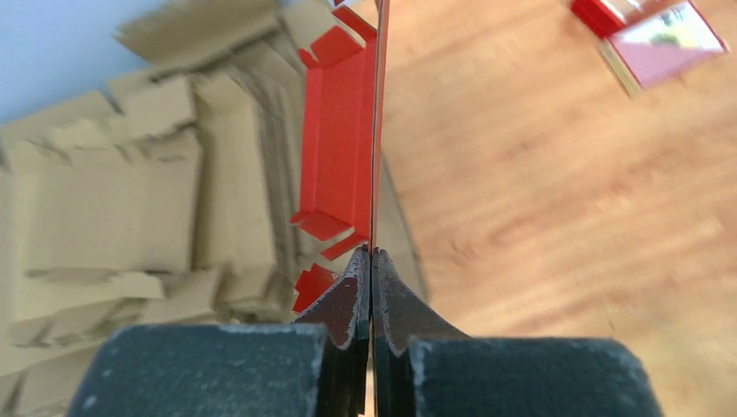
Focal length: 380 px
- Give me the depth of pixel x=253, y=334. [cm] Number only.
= 3.4
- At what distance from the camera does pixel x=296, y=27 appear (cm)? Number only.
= 42.9
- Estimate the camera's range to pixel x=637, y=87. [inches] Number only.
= 15.7
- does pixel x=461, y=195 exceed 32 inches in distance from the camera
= No
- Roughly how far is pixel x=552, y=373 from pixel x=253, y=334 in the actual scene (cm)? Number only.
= 2.6
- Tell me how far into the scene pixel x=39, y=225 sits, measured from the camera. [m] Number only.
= 0.424
